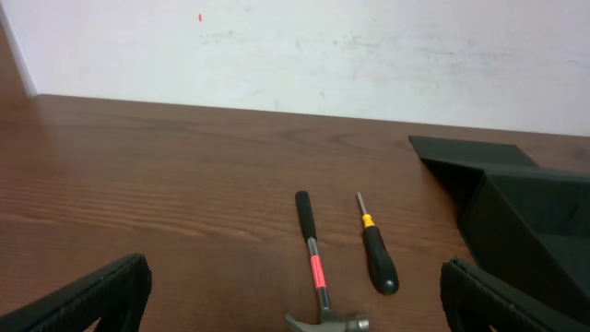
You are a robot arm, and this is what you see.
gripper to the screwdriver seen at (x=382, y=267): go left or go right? right
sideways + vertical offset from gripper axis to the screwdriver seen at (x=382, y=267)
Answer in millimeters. right: 80 / down: 137
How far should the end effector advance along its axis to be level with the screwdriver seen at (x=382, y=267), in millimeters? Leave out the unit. 139
